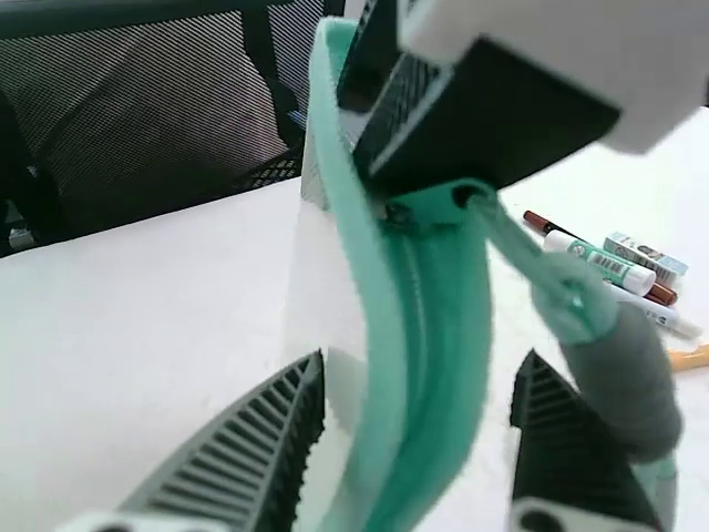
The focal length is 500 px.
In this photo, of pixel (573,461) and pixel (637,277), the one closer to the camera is pixel (573,461).
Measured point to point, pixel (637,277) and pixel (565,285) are 24.3cm apart.
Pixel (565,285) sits 8.1cm from the camera.
